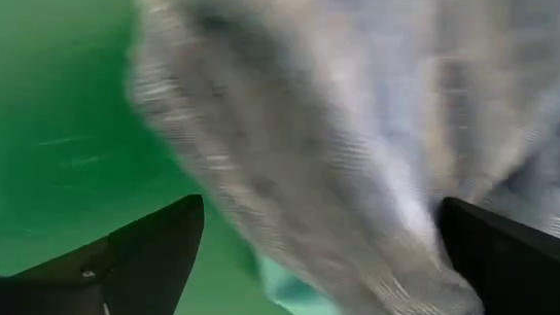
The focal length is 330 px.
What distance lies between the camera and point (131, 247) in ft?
0.23

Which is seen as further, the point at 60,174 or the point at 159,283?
the point at 60,174

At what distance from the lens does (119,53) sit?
0.402ft

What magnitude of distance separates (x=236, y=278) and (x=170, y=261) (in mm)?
100

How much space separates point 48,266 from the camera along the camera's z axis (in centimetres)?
6.3

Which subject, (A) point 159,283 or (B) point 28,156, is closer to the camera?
(A) point 159,283

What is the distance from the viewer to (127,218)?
0.14m

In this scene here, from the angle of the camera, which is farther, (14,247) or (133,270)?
(14,247)

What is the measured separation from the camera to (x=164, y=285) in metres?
0.08

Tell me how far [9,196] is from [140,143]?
4.8 centimetres

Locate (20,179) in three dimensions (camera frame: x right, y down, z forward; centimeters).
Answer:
(-9.4, 0.8, 12.0)

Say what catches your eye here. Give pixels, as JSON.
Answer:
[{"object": "striped shirt", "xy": [400, 273]}]

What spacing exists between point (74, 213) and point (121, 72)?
58mm

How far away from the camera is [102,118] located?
0.408 ft

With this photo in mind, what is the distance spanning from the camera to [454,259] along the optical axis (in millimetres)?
97

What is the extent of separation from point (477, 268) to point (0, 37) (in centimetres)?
16.2

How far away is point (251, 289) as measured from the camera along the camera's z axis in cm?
18.1

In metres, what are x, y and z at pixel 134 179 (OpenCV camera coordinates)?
(-0.059, 0.009, 0.134)
